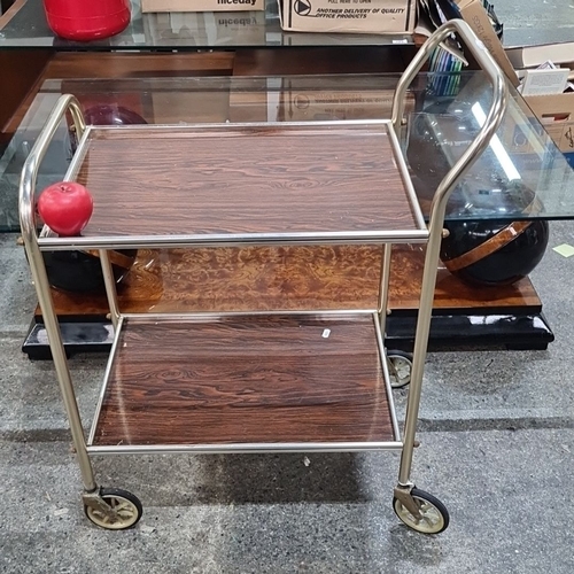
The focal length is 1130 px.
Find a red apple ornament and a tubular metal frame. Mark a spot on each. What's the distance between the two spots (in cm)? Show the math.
Red apple ornament: pixel (66, 207), depth: about 161.8 cm
Tubular metal frame: pixel (264, 238), depth: about 165.1 cm
Gap across the image: about 28.7 cm
Depth gap = 165.1 - 161.8 = 3.3 cm
Distance = sqrt(gap across the image^2 + depth gap^2) = sqrt(28.7^2 + 3.3^2) = 28.9 cm
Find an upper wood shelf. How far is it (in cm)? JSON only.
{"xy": [247, 184], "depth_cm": 179.9}
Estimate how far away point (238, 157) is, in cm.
186.3
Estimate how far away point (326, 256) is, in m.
2.472
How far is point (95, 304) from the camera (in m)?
2.360
